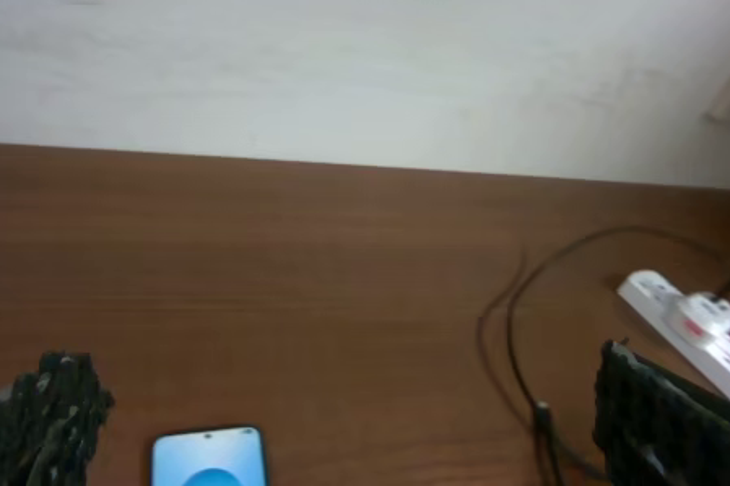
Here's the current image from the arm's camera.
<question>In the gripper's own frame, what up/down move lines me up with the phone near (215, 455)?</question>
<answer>down by 25.0 cm</answer>
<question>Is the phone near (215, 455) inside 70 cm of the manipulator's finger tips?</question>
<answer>yes</answer>
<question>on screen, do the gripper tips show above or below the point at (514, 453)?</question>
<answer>above</answer>
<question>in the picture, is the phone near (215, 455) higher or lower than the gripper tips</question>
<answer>lower</answer>
